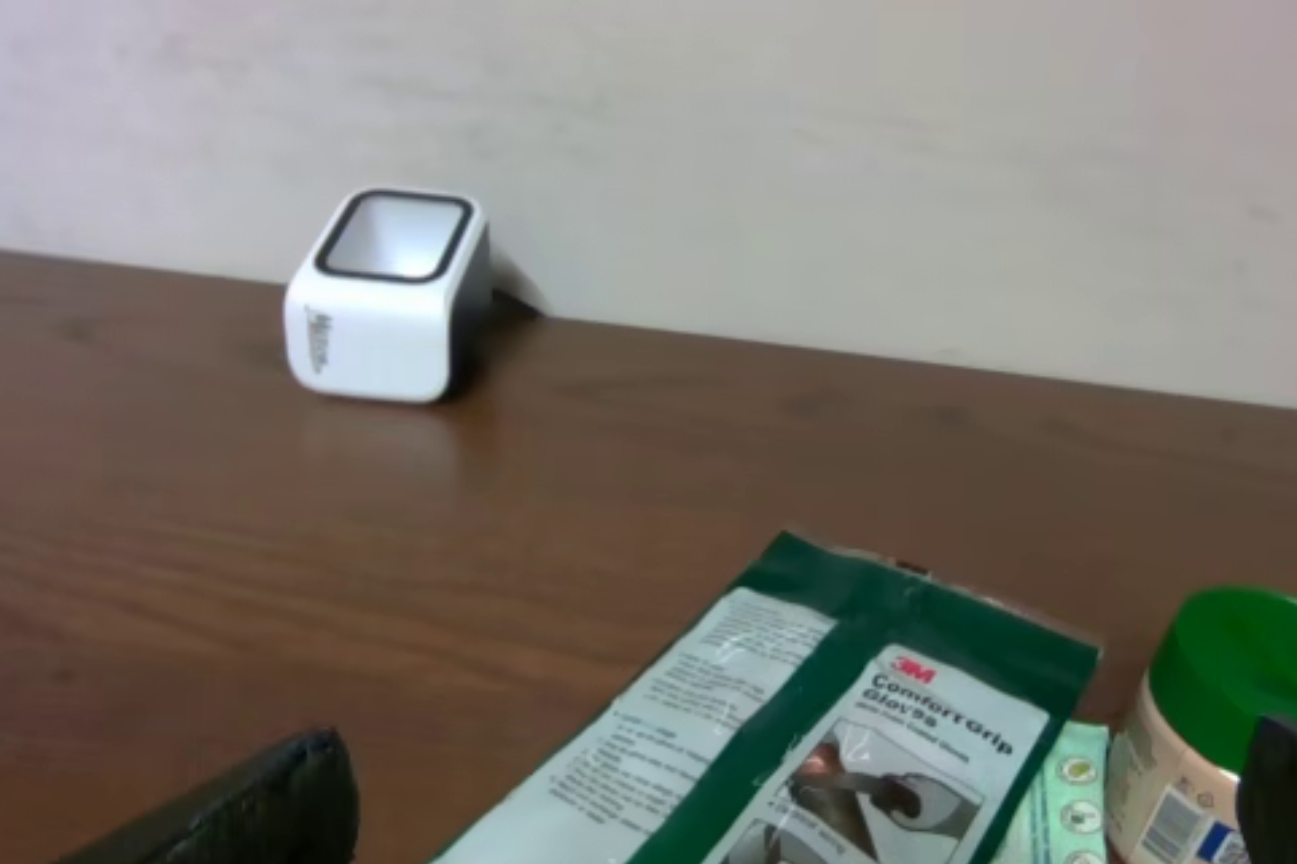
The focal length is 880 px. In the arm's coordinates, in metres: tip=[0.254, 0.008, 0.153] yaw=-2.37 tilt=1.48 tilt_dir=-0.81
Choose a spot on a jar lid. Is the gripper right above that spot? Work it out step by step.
Jar lid: pixel (1260, 658)
Where the gripper would land: below the image
Offset right in the image ≈ 0.145 m
Offset up in the image ≈ 0.127 m
Image right, in the arm's axes = (cos(yaw), sin(yaw)) = (cos(-2.37), sin(-2.37)) = (-0.717, -0.697)
Image up, in the arm's axes = (-sin(yaw), cos(yaw)) = (0.697, -0.717)
Move = offset right × image right + offset up × image up = 0.145 × (-0.717, -0.697) + 0.127 × (0.697, -0.717) = (-0.015, -0.192) m
New position = tip + move = (0.254, 0.008) + (-0.015, -0.192) = (0.239, -0.184) m
Length of the move = √((-0.015)² + (-0.192)²) = 0.193 m
Lined up (within 0.02 m)? 0.193 ≥ 0.02, so no
